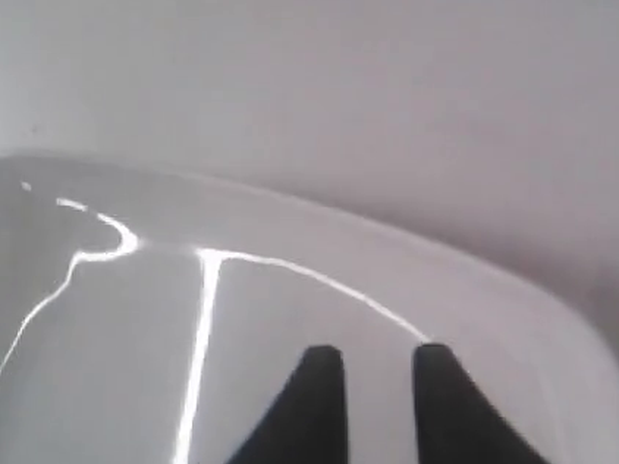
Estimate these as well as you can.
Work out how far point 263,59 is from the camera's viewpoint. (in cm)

The camera sees point 263,59 at a depth of 25.2cm.

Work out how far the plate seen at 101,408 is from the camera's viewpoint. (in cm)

The camera sees the plate seen at 101,408 at a depth of 25.6cm.

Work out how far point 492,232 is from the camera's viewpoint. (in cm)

The camera sees point 492,232 at a depth of 20.7cm.

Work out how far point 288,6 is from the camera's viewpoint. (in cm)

The camera sees point 288,6 at a depth of 25.2cm.

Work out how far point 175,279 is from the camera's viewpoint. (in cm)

The camera sees point 175,279 at a depth of 25.2cm.

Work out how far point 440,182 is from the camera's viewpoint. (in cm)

The camera sees point 440,182 at a depth of 21.7cm.

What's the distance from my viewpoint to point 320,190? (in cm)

Judging by eye, point 320,190 is 23.4cm from the camera.

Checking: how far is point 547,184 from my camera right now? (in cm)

In this image, the depth of point 547,184 is roughly 20.3cm.

